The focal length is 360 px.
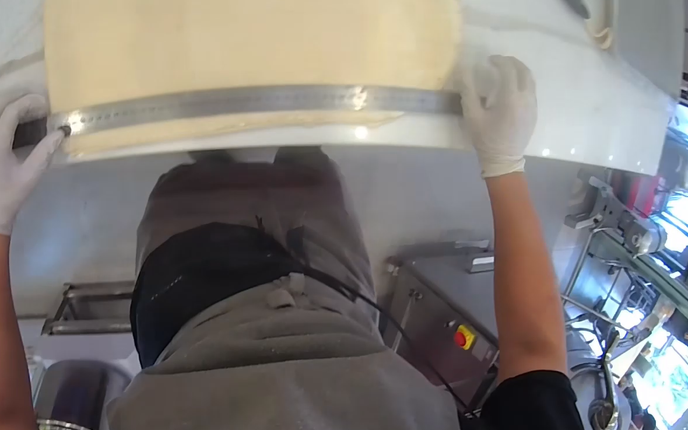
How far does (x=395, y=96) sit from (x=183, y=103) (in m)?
0.231

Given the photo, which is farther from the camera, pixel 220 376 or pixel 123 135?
pixel 123 135

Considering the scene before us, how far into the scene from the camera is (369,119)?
1.297 feet

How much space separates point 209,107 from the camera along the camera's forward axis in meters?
0.338

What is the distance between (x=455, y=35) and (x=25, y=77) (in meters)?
0.489

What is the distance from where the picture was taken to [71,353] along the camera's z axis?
856 millimetres

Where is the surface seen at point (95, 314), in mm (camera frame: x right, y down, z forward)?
(-1091, 424, 1252)

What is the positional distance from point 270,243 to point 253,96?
0.174 metres

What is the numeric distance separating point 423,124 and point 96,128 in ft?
1.216

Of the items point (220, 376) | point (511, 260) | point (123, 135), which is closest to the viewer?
point (220, 376)

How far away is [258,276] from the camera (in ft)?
1.214

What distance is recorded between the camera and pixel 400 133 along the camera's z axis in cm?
41.7

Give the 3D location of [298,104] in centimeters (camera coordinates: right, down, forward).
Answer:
(-4.6, -11.8, 36.5)

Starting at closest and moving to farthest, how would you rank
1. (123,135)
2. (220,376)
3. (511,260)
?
(220,376), (123,135), (511,260)

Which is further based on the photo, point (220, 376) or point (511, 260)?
point (511, 260)

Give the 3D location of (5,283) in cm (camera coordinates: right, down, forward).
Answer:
(-35.2, 6.4, 24.2)

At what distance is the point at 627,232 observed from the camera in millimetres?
1658

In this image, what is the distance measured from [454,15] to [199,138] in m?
0.331

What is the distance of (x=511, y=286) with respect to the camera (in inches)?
14.99

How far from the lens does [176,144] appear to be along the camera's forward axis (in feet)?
1.129

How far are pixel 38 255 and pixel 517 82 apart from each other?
1.589 m

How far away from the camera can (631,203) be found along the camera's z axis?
1698 millimetres
